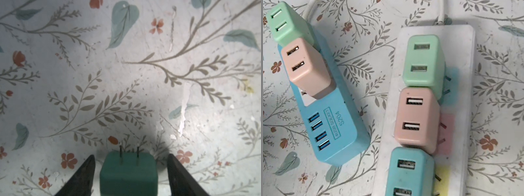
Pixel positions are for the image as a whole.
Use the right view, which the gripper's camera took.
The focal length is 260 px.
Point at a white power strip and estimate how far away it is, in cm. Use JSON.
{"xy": [462, 51], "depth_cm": 24.2}
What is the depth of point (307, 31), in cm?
27.8
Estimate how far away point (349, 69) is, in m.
0.310
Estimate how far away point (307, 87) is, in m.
0.246
